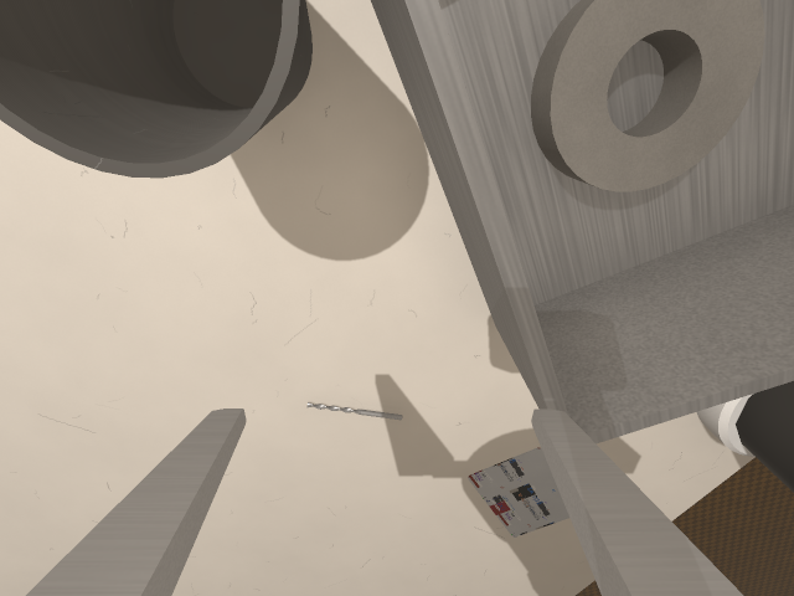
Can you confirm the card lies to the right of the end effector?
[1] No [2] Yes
[2] Yes

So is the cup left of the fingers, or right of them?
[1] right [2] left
[2] left

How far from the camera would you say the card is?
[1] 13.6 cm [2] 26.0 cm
[2] 26.0 cm

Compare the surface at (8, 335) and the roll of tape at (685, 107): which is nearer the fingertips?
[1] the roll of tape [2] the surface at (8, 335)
[1] the roll of tape

